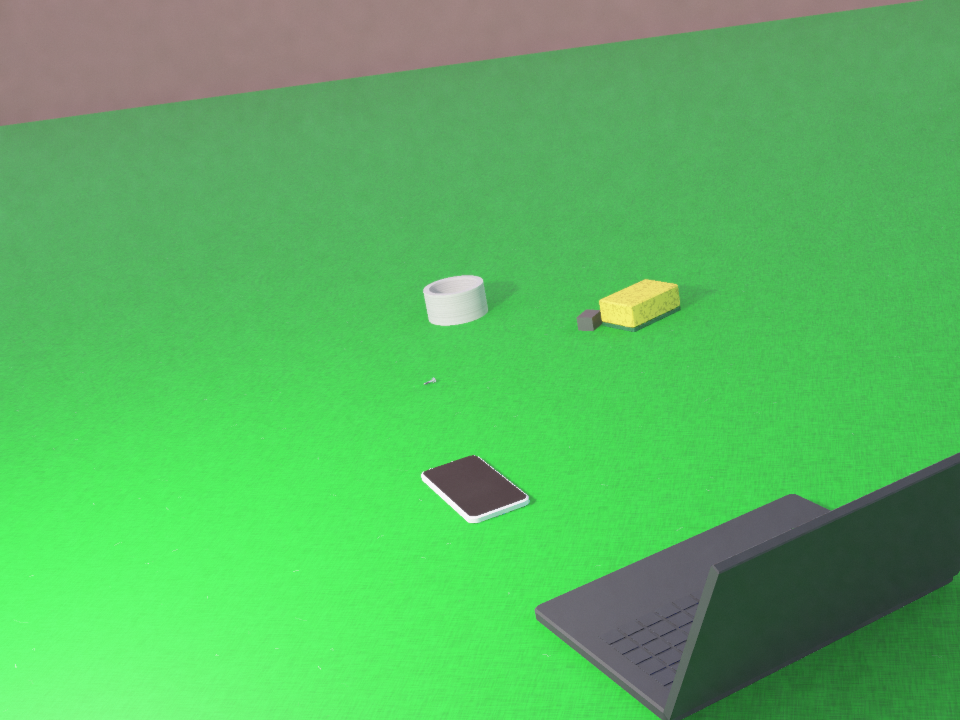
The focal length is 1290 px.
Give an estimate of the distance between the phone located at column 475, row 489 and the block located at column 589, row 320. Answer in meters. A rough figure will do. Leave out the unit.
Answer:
0.5
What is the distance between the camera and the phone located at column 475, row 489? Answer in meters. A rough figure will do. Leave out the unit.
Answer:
1.4
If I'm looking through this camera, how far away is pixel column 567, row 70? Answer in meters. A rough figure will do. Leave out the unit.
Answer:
4.2
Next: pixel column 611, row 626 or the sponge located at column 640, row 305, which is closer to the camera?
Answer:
pixel column 611, row 626
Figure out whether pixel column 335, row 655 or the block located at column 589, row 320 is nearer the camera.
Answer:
pixel column 335, row 655
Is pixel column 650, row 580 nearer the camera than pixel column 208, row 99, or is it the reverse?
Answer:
pixel column 650, row 580
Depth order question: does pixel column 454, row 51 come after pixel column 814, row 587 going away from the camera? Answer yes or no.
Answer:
yes
